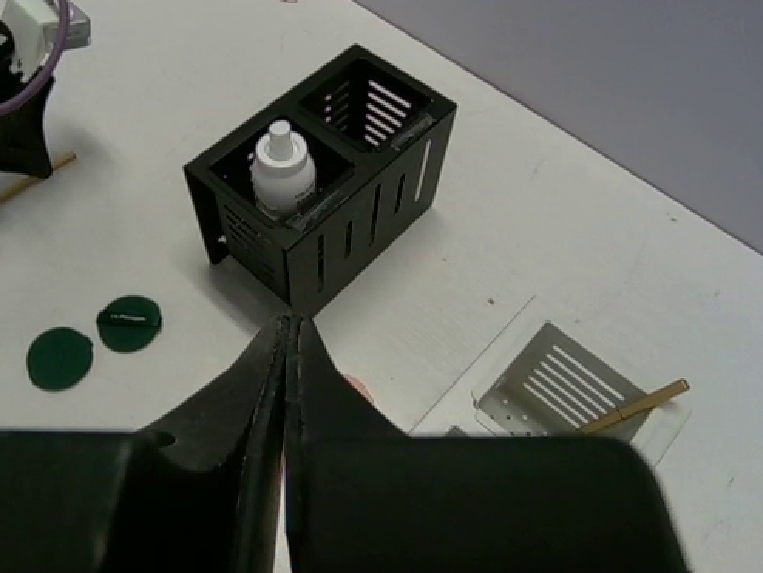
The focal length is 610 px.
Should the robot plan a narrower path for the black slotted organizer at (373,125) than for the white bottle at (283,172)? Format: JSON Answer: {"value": "no"}
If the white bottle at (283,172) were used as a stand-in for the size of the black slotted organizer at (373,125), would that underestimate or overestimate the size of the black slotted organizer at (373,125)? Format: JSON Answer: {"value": "underestimate"}
